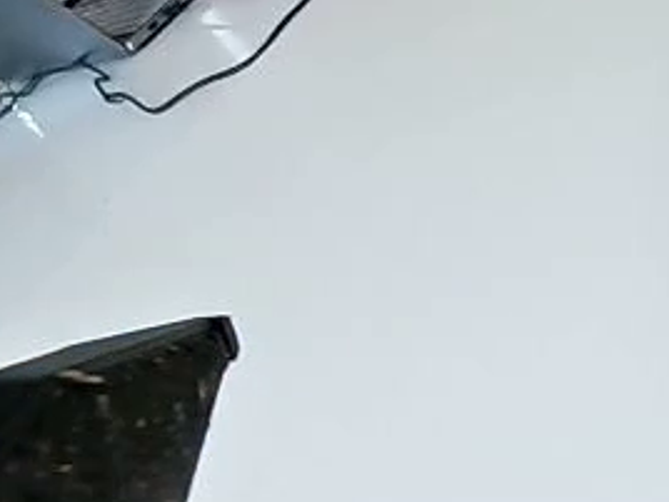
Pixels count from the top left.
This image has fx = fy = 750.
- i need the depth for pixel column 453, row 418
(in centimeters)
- That's 21.9 cm.
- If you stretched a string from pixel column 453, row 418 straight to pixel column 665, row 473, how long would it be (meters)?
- About 0.070 m, straight-line.
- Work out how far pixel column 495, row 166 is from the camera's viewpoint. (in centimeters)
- Looks like 28.9 cm.
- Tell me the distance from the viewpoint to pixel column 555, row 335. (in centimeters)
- It's about 21.4 cm away.
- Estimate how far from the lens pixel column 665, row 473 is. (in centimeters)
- Approximately 16.4 cm.
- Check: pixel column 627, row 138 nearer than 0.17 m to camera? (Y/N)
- N
